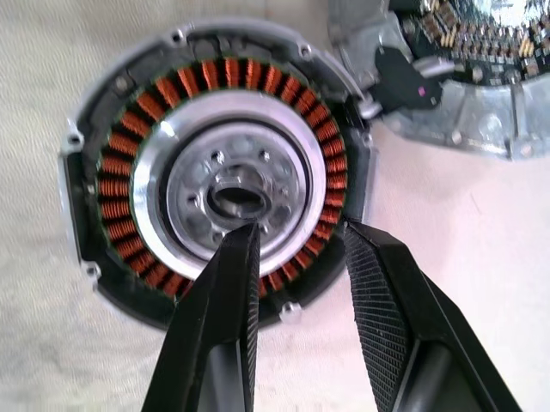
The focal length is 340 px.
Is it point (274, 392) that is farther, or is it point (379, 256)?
point (274, 392)

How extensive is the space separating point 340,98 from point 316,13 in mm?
31

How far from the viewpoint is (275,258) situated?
11.1cm

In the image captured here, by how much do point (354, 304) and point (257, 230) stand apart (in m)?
0.033

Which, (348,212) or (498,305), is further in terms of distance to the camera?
(498,305)

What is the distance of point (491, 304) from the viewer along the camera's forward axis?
177mm

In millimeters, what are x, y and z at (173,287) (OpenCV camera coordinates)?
(-30, 25, 104)

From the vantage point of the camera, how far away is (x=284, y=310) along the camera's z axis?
112mm

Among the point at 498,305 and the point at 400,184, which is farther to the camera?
the point at 498,305

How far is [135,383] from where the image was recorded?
12.9 centimetres

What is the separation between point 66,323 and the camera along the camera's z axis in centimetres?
11.6

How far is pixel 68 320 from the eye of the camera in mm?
116

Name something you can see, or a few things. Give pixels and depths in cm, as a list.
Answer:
- spoked rotor (129,184): 9.5 cm

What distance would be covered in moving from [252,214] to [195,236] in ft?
0.061

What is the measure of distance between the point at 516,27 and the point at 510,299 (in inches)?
5.49

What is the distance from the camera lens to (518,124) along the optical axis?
0.360 feet

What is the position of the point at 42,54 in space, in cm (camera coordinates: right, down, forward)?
(-6.6, -4.4, 9.7)

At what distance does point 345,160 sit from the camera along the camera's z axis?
110mm
